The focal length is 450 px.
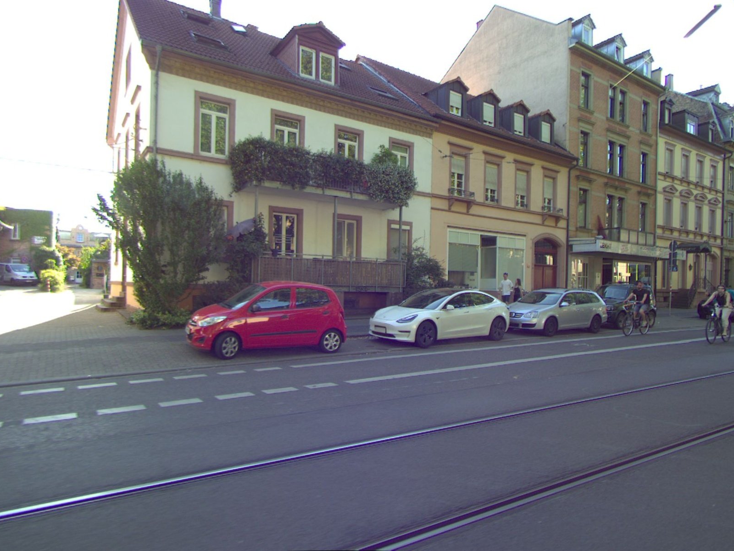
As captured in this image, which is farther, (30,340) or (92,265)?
(92,265)

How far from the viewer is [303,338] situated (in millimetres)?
9949

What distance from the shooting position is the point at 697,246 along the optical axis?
114 ft

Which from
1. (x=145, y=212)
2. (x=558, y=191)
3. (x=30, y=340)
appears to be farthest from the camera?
(x=558, y=191)

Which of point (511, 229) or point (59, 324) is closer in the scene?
point (59, 324)

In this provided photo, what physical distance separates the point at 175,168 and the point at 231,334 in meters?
7.41

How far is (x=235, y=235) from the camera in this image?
47.1 feet

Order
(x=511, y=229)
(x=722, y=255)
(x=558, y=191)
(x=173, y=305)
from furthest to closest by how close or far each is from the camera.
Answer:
(x=722, y=255) → (x=558, y=191) → (x=511, y=229) → (x=173, y=305)

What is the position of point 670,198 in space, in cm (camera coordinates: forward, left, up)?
(3413, -2201, 540)

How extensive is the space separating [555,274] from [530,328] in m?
12.1

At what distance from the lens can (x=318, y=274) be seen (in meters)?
15.6

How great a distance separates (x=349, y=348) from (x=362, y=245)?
8.49 meters

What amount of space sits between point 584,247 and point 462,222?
27.8 ft

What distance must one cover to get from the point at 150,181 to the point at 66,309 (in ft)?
23.9

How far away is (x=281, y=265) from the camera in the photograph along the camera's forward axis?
14.7 m

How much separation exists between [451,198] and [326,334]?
12598 millimetres

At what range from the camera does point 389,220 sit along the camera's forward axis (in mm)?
19152

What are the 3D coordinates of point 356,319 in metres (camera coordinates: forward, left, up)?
(15.18, 0.36, -1.43)

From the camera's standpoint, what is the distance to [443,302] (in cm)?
1207

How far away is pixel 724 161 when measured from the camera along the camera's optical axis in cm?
3927

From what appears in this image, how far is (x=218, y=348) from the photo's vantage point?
8.91m

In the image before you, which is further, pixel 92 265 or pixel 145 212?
pixel 92 265

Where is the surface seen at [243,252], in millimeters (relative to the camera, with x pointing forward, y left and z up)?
(14115, 3916, 708)
